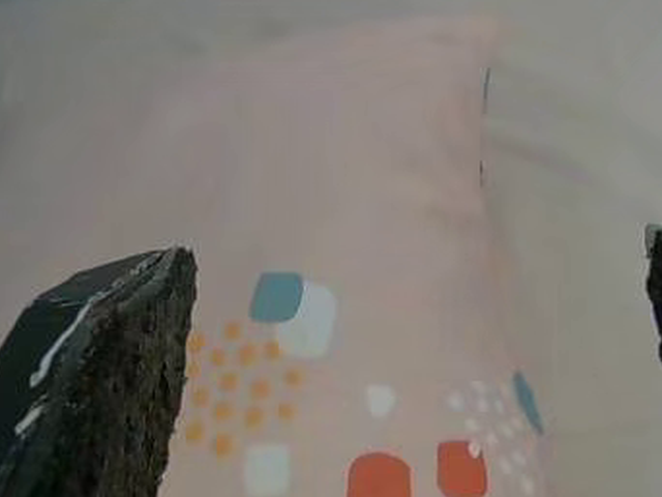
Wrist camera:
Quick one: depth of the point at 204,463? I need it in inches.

11.7 inches

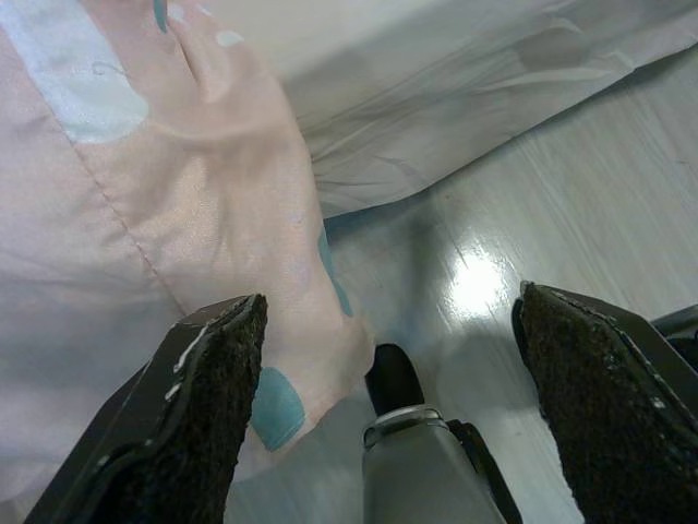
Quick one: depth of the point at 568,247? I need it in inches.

25.2 inches

